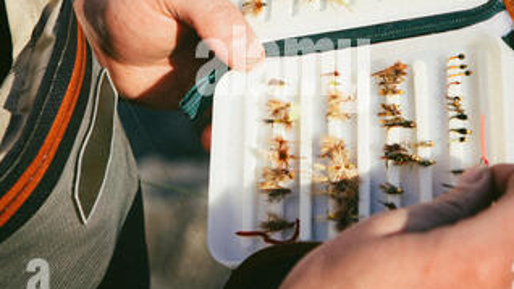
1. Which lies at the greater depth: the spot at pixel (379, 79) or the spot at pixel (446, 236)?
the spot at pixel (379, 79)
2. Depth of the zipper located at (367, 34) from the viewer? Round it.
around 25 centimeters
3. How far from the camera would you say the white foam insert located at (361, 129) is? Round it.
around 25 centimeters
